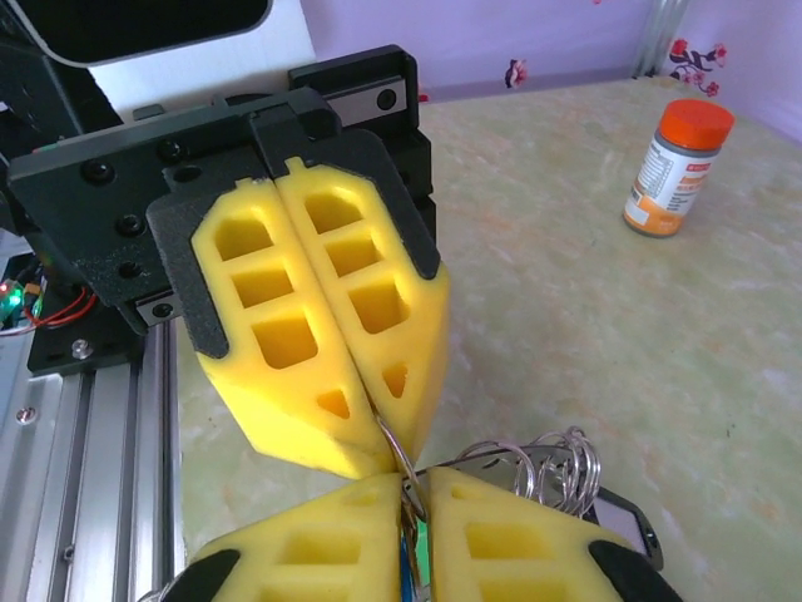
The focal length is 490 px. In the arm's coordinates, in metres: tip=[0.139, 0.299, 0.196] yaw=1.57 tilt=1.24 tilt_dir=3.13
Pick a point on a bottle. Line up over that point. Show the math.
Bottle: at (694, 126)
Spot straight below the gripper: (413, 493)
Error right in the picture: about 0.226 m
Error up in the picture: about 0.321 m
Picture right, in the arm's axes = (cos(yaw), sin(yaw)) = (cos(1.57), sin(1.57)) = (0.001, 1.000)
Picture up, in the arm's axes = (-sin(yaw), cos(yaw)) = (-1.000, 0.001)
Move = error right * picture right + error up * picture up = 0.226 * (0.001, 1.000) + 0.321 * (-1.000, 0.001) = (-0.321, 0.226) m
Target = tip + move = (0.139, 0.299) + (-0.321, 0.226) = (-0.182, 0.525) m
Distance to move = sqrt((-0.321)^2 + 0.226^2) = 0.393 m
Lined up before the move (within 0.02 m)? 0.393 >= 0.02, so no
